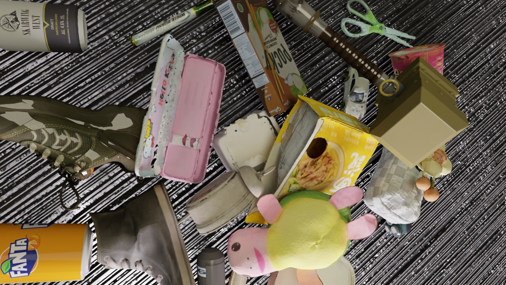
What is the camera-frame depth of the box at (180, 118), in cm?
55.2
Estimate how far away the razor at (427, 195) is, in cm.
72.6
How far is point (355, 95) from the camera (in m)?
0.661
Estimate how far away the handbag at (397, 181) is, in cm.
66.6
